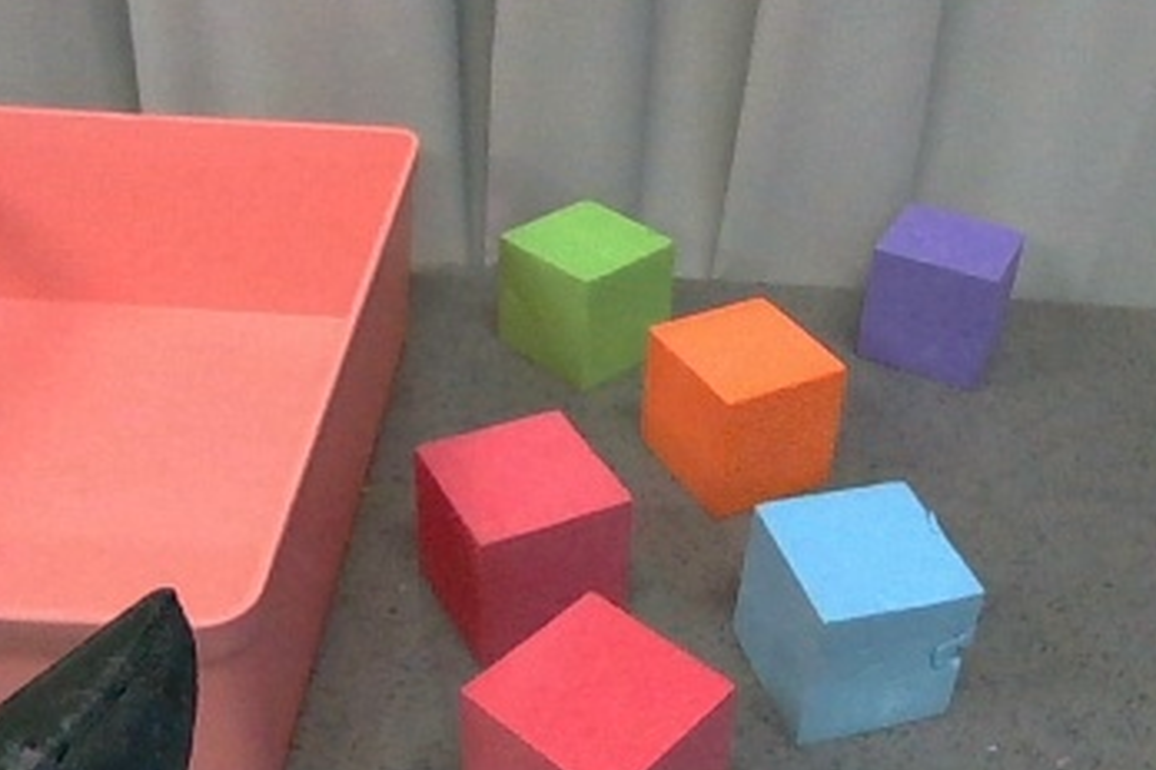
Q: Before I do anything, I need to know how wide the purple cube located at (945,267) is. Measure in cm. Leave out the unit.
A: 6
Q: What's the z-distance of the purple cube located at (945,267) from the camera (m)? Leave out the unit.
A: 0.63
